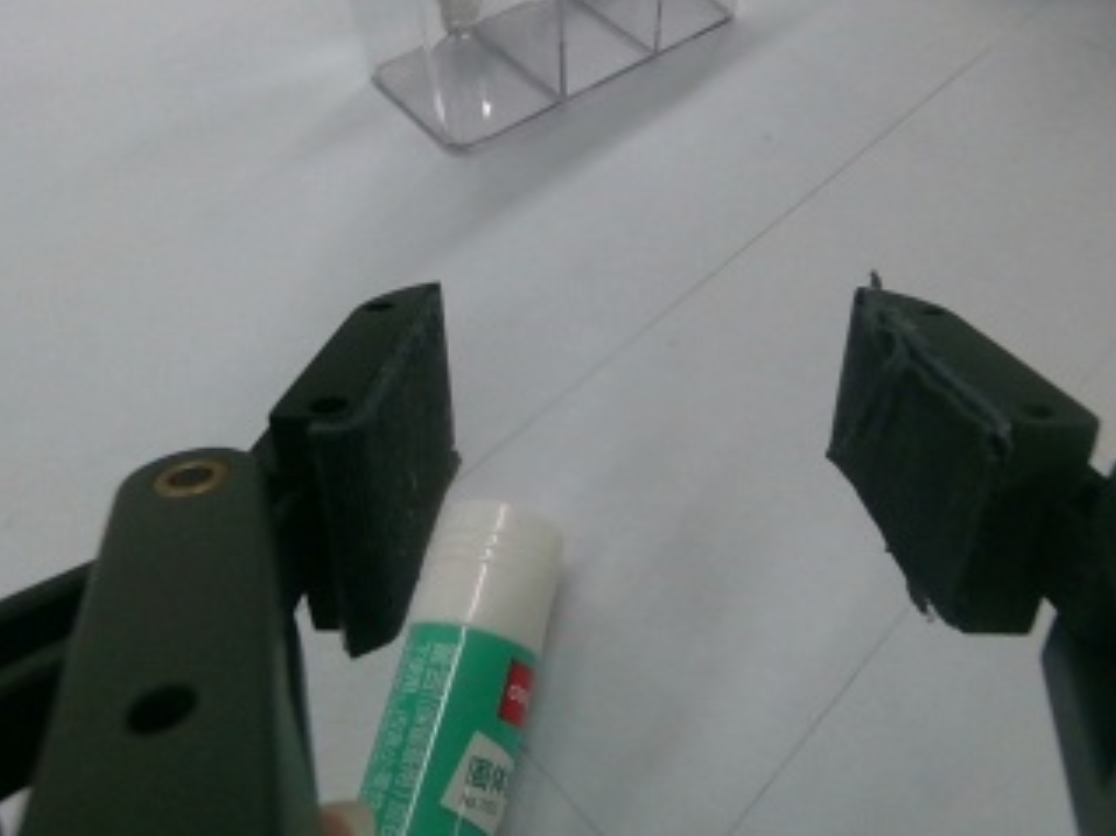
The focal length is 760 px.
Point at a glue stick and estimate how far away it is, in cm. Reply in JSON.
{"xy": [439, 781], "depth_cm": 12.3}
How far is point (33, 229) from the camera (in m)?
0.223
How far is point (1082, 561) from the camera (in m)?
0.076
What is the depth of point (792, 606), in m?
0.162
